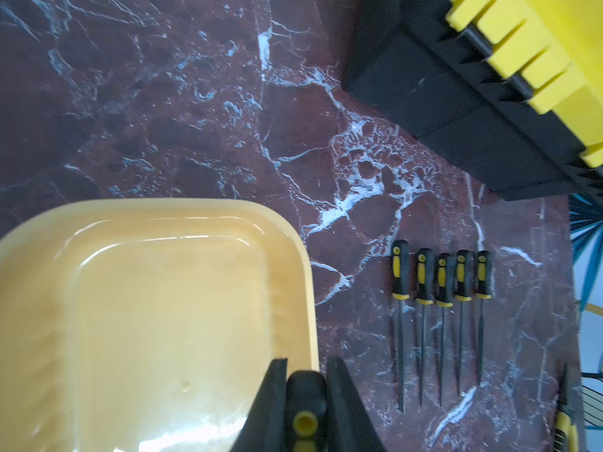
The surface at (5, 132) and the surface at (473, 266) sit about 19.3in from each other.
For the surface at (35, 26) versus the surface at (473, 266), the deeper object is the surface at (473, 266).
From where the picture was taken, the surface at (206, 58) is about 8.7in away.
